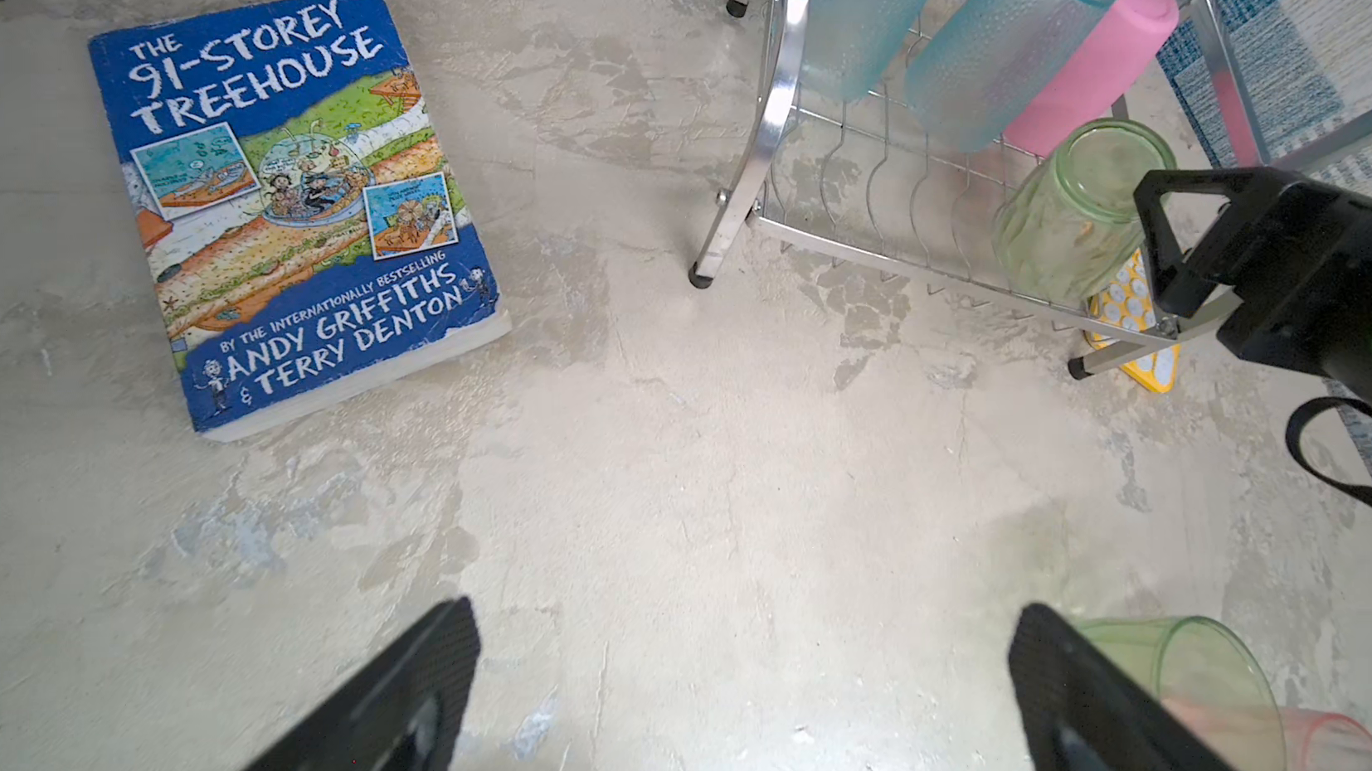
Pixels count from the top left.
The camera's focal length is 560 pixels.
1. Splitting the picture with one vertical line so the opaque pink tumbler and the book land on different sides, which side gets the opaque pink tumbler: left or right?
Right
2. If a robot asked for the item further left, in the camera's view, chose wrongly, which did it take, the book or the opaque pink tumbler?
The opaque pink tumbler
